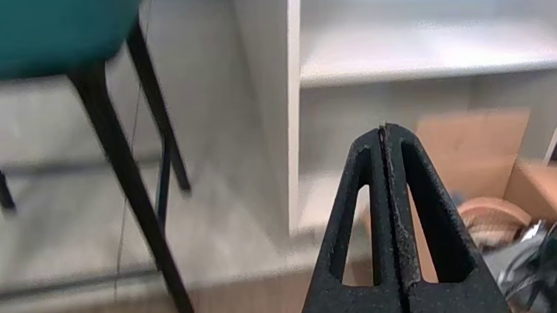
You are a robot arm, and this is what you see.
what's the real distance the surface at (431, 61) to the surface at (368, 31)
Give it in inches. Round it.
6 inches
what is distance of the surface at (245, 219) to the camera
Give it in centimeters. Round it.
118 centimeters
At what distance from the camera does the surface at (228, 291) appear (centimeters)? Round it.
102 centimeters
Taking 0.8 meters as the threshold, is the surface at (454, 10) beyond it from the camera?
yes
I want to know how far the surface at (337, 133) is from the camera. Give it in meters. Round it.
1.24 meters
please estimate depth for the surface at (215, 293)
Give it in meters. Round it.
1.02 meters
